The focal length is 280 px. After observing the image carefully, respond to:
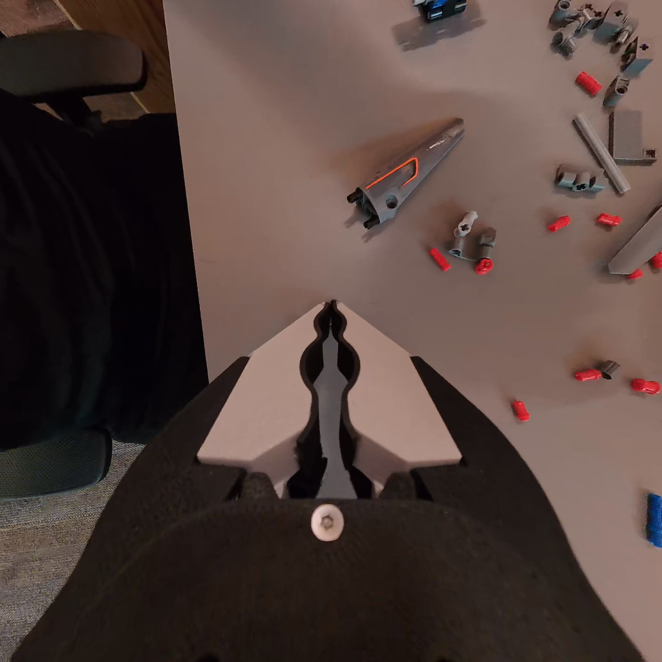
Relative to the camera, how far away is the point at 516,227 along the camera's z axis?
16.8cm

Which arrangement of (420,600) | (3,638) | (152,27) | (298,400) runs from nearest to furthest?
(420,600), (298,400), (152,27), (3,638)

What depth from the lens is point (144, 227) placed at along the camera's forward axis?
0.980 feet

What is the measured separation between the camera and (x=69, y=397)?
25.1 cm

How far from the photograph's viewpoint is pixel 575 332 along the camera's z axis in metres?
0.16

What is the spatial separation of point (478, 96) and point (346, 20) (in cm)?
10.9

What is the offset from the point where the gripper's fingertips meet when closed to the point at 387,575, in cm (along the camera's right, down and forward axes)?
(0.8, 5.3, -10.9)

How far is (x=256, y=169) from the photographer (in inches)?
7.46

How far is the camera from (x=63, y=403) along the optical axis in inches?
9.83

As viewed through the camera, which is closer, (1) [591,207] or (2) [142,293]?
(1) [591,207]

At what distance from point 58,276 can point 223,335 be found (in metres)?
0.16

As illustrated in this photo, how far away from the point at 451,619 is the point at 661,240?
21.7cm

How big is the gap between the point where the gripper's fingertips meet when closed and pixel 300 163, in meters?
0.11

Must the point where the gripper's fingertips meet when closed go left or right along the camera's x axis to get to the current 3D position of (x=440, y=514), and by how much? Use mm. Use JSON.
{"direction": "right", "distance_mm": 19}

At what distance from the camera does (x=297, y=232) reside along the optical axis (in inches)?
7.15

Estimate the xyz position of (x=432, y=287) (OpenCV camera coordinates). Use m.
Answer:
(0.062, -0.026, 0.169)

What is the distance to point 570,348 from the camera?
6.20 inches

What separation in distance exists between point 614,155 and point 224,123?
24.8cm

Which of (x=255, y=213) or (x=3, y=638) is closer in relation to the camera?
(x=255, y=213)

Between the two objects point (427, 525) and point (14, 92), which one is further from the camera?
point (14, 92)

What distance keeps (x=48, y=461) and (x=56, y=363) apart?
0.581 ft

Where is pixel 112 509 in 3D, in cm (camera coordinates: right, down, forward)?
(-4.3, 3.5, 5.4)

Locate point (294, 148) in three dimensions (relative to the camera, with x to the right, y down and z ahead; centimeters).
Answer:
(-2.5, -12.4, 18.9)

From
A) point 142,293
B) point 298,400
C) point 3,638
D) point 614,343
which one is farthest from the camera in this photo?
point 3,638

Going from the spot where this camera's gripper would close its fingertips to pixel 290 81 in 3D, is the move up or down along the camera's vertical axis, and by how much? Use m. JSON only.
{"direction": "up", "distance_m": 0.160}

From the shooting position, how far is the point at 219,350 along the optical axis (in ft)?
0.58

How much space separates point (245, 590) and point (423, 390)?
6.1 cm
